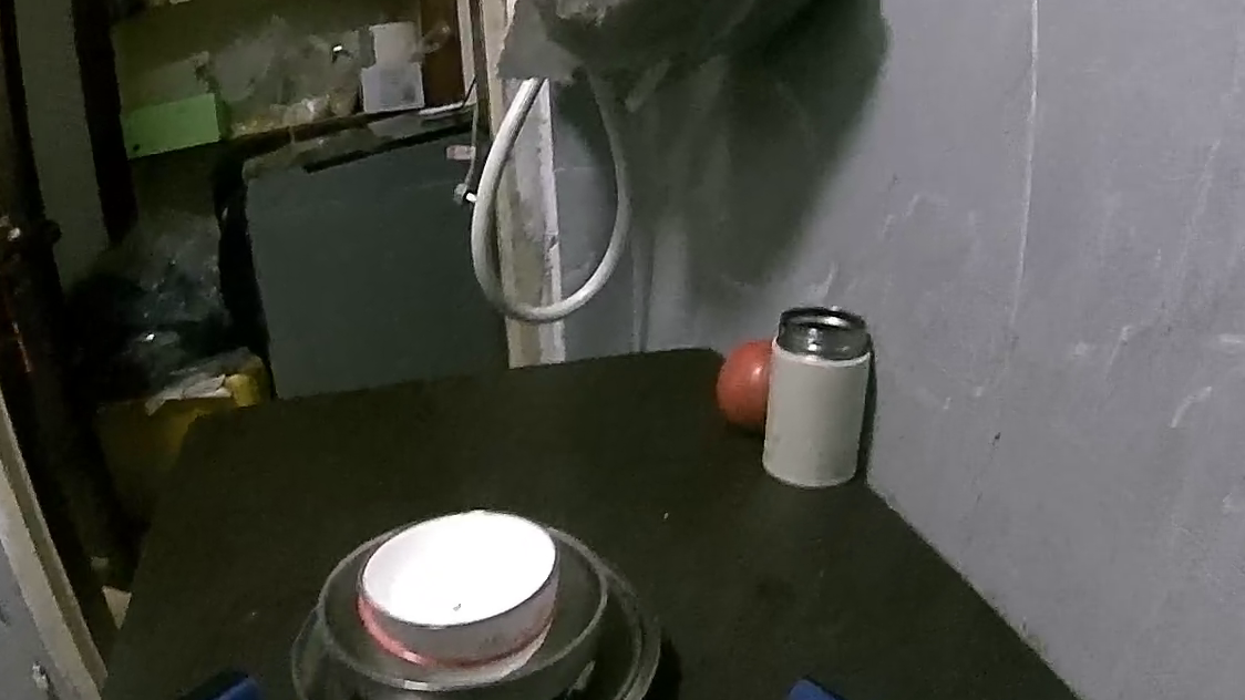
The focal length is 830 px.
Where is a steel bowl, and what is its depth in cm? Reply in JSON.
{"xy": [579, 632], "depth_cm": 33.4}
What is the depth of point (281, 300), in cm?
126.7
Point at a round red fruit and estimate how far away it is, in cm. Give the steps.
Pixel: (741, 383)
Endpoints: (738, 425), (747, 341)
Apparent size = √((747 - 738)² + (425 - 341)²) = 84 px
True size ≈ 6.1 cm
Depth = focal length · true size / apparent size = 830 · 6.1 / 84 = 60.3 cm
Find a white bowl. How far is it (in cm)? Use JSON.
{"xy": [460, 587], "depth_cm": 33.9}
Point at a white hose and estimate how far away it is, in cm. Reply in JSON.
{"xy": [485, 228], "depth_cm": 78.5}
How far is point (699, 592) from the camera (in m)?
0.440
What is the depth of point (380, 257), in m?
1.252
